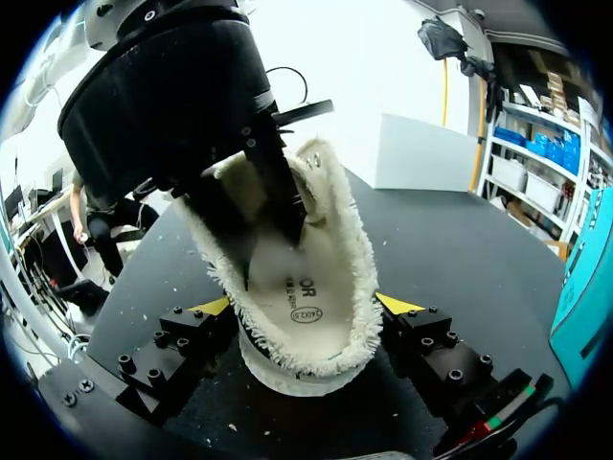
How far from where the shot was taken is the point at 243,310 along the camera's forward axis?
8.7 centimetres

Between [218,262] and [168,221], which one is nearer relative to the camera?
[218,262]

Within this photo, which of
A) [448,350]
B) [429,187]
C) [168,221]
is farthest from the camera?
[429,187]

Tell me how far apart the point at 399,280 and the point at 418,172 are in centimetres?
28.4

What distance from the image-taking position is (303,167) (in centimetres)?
13.1

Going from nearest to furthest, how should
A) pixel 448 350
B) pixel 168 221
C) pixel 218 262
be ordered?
1. pixel 448 350
2. pixel 218 262
3. pixel 168 221

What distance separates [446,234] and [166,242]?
346mm

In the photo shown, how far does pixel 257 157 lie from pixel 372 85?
1666mm

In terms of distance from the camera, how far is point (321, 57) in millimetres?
1122

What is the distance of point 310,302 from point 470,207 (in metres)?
0.383

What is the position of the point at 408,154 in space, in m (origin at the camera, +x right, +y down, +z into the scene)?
(0.188, -0.136, 0.328)

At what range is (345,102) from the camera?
1315 mm

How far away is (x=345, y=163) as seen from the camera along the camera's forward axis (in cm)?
49.1

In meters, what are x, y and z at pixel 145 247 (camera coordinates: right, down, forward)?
(-0.192, 0.024, 0.183)

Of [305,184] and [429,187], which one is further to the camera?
[429,187]

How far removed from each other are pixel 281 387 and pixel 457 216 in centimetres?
33.7

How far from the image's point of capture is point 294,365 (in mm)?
73

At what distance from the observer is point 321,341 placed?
0.089 metres

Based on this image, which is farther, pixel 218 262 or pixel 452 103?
pixel 452 103

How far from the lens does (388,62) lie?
113.9 cm

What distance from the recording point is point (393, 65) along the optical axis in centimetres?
115.0

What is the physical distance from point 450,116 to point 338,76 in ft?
3.834

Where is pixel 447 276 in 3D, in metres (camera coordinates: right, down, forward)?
(0.132, 0.046, 0.154)
